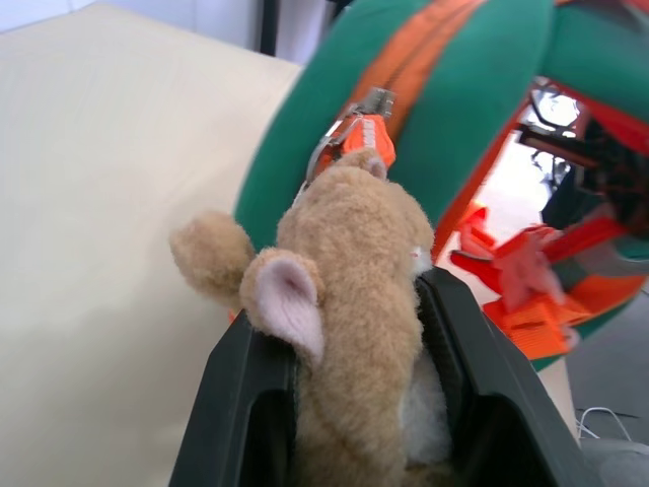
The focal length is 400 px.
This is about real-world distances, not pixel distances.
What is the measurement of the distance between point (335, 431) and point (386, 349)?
15mm

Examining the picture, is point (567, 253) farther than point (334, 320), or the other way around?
point (567, 253)

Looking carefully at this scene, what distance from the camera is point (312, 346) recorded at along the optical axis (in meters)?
0.06

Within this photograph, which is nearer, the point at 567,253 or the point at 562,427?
the point at 562,427

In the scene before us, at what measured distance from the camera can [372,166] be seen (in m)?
0.10

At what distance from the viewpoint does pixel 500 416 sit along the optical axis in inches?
2.28

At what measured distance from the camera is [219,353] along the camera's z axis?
2.62 inches

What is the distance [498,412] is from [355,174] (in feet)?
0.17

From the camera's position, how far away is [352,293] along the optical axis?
6.5 centimetres

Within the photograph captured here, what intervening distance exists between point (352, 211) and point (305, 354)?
1.09 inches

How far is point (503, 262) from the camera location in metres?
0.30

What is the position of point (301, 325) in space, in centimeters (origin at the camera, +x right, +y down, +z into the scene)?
(-0.3, 1.2, 6.2)

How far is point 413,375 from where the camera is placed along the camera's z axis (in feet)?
0.21

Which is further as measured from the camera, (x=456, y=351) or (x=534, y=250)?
(x=534, y=250)

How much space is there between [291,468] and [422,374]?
0.03 metres

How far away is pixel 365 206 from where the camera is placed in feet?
0.24

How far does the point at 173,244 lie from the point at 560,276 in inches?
10.10

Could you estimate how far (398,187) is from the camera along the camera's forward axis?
9.0 cm

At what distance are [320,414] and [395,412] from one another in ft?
0.04

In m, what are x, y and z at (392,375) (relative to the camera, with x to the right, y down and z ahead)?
(0.010, 0.020, 0.060)

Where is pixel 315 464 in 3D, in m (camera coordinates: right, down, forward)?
(-0.001, 0.034, 0.062)
